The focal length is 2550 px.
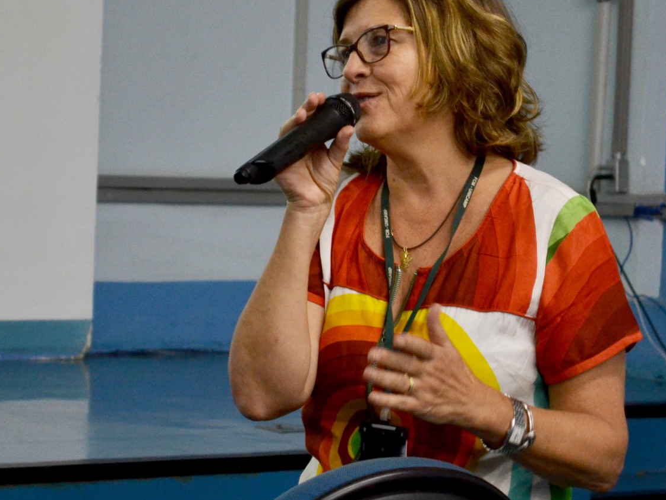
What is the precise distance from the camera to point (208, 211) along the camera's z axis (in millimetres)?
10525

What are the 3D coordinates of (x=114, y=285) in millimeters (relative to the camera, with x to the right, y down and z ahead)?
(-861, 138, 10061)

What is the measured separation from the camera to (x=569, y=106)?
10.9 metres

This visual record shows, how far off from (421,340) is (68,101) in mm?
6391

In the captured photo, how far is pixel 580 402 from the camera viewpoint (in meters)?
3.06

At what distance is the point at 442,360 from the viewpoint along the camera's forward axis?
271cm

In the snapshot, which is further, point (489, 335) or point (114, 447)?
point (114, 447)

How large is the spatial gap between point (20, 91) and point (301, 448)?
2785mm

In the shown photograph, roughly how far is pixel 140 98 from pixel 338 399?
7174 mm

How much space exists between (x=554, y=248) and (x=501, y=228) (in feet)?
0.26

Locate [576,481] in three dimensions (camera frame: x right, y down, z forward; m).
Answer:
(0.29, 0.28, 3.04)

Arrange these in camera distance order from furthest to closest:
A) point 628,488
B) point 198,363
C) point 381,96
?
point 198,363 > point 628,488 > point 381,96

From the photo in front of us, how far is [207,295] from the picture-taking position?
10450 mm

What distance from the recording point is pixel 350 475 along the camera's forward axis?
1960mm

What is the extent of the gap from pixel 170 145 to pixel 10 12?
70.1 inches

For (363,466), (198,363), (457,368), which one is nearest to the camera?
(363,466)

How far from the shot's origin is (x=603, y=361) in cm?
305

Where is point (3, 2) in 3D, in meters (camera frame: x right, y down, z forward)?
(-1.12, -0.84, 8.71)

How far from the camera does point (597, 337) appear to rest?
3044mm

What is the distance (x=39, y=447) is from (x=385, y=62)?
297 cm

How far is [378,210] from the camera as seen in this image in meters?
3.42

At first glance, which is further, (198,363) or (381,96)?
(198,363)

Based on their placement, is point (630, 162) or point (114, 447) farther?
point (630, 162)
